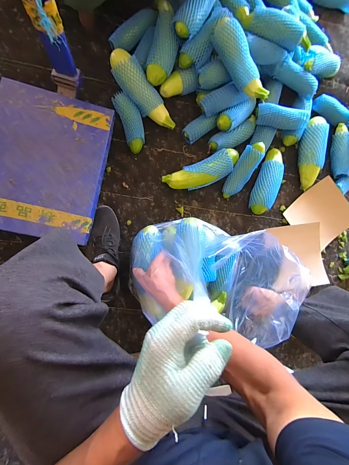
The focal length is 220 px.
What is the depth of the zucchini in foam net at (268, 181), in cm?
80.9
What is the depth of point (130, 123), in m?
0.712
